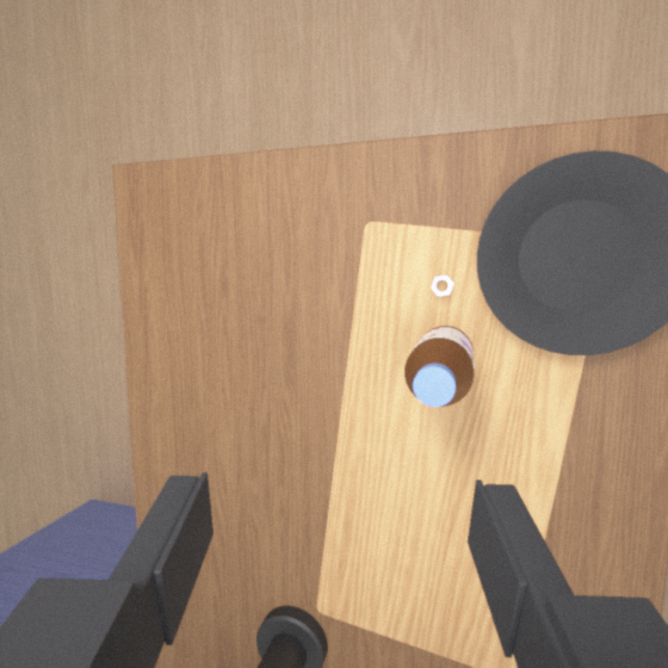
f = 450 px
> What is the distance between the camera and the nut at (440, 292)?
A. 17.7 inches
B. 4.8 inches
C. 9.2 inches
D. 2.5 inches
A.
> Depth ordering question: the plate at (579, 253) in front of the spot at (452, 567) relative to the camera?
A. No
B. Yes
B.
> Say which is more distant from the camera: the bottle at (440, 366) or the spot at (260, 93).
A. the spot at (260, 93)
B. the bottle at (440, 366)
A.
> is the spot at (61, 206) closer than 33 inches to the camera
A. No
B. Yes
A.
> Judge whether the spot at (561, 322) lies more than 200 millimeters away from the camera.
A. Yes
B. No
A.
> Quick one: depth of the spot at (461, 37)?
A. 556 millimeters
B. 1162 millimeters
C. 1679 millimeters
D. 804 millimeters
B.
